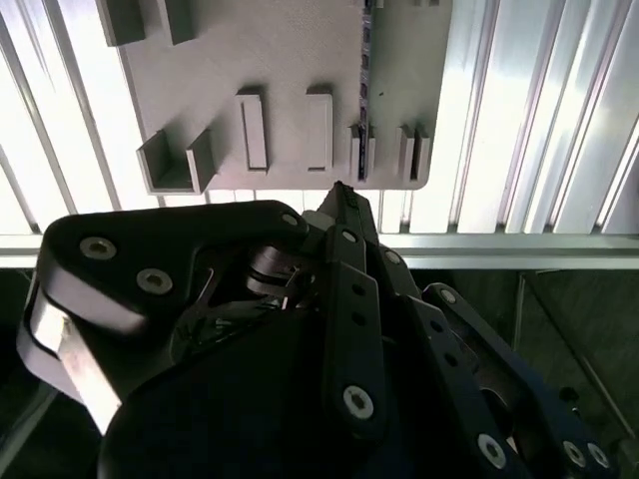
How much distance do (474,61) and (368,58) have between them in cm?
7.5

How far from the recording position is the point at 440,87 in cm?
26.2

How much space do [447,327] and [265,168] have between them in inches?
8.48

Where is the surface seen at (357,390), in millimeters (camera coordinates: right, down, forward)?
(7, 26, 67)

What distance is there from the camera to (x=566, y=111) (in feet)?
0.891

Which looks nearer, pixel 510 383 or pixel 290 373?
pixel 290 373

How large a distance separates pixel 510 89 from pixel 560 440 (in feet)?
0.814

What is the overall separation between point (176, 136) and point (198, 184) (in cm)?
4.8

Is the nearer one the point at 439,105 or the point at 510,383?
the point at 510,383

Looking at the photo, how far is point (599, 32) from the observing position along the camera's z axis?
246 millimetres

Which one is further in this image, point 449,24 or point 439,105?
point 439,105

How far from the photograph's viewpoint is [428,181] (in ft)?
0.993

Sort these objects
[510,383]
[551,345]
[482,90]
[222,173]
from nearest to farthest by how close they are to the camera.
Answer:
[510,383] < [482,90] < [222,173] < [551,345]

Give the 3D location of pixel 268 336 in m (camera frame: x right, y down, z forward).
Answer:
(-0.010, 0.019, 0.077)

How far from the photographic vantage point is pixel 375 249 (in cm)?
12.6

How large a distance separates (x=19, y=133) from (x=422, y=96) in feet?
0.969

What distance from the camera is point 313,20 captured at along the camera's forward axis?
24.2 centimetres

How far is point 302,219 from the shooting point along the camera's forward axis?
0.117m

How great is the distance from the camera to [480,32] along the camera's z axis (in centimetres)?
24.9

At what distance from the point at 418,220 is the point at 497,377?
233 millimetres

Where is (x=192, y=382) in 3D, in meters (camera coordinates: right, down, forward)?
(-0.020, 0.023, 0.062)

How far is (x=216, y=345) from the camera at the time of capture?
7.1 cm

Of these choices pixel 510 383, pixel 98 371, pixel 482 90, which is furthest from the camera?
pixel 482 90
